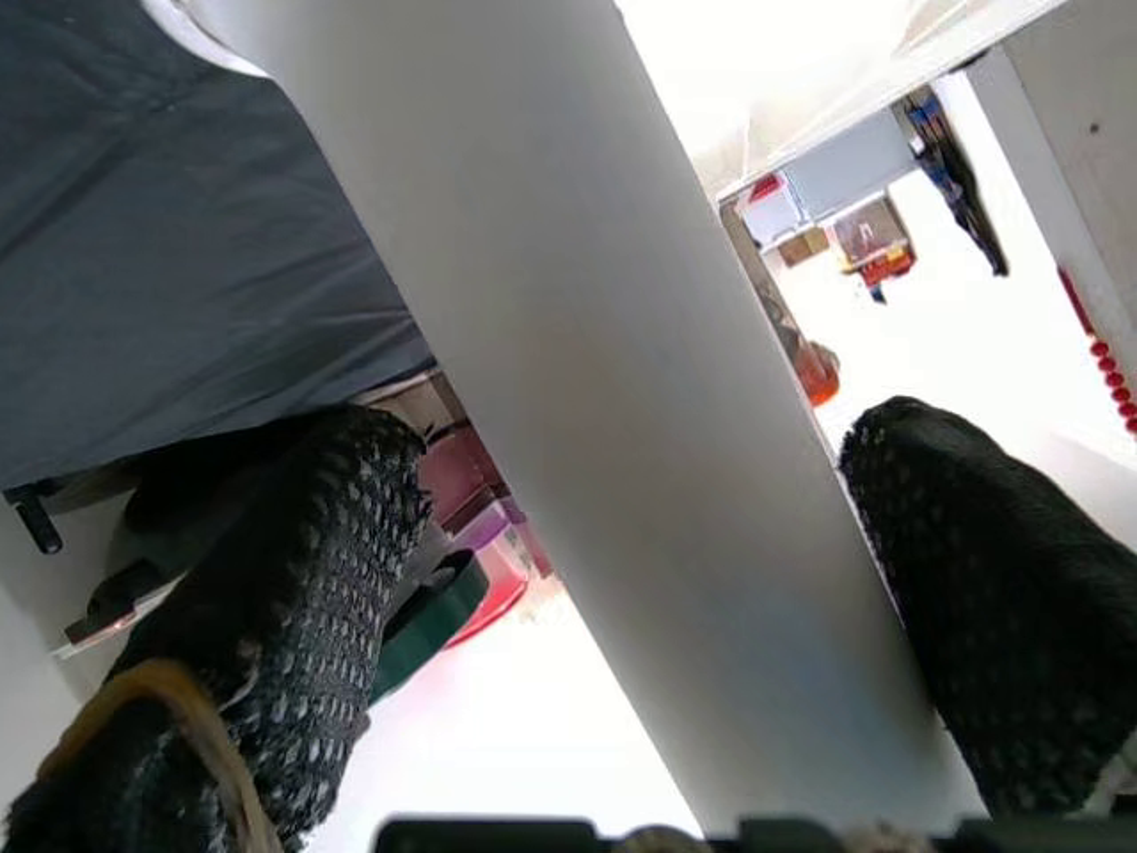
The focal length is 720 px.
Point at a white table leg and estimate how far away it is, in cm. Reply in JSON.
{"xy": [585, 356], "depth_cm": 8.0}
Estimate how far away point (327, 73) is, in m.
0.086
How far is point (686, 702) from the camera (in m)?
0.084
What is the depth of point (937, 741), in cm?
7.8
